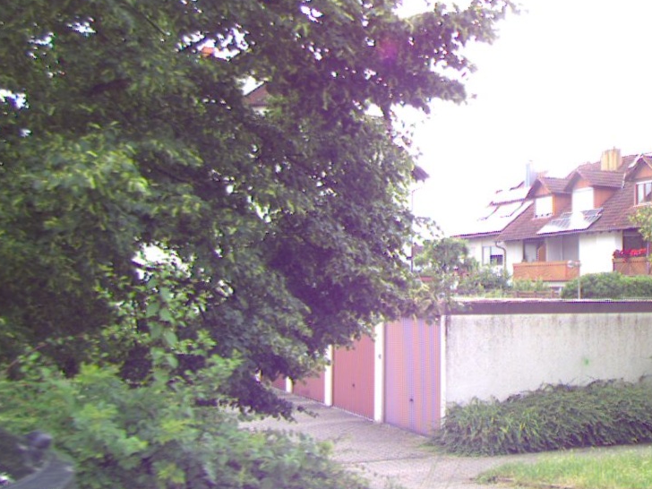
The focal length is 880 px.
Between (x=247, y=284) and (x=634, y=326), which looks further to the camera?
(x=634, y=326)

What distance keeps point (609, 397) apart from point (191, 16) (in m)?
12.1

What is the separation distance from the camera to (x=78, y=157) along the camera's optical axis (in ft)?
16.2

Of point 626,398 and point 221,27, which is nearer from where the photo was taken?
point 221,27

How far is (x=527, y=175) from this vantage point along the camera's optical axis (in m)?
55.4

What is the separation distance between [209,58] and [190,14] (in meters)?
0.28

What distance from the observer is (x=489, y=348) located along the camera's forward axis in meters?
15.8

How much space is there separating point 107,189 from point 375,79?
2232 mm

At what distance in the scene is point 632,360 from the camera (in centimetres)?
1687

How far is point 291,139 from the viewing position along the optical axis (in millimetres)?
8276

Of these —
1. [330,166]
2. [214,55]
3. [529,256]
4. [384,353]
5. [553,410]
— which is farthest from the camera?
[529,256]

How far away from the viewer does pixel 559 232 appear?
5253 cm

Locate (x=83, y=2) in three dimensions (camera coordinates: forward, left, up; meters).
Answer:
(5.08, 1.30, 1.27)

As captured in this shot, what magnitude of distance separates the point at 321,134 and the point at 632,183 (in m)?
42.6

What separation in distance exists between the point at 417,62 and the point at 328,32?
0.62 meters

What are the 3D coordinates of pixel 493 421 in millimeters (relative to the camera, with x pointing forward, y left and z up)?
(14537, -2818, -2858)

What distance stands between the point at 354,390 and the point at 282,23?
14438 mm

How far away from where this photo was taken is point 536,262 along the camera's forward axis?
52.0 meters

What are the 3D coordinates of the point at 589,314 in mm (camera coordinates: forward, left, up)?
(16553, -5104, -1313)

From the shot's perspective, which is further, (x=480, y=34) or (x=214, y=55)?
(x=214, y=55)

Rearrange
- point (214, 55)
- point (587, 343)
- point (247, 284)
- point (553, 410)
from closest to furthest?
1. point (214, 55)
2. point (247, 284)
3. point (553, 410)
4. point (587, 343)

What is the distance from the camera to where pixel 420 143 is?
831 cm

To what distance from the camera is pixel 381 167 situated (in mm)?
8494
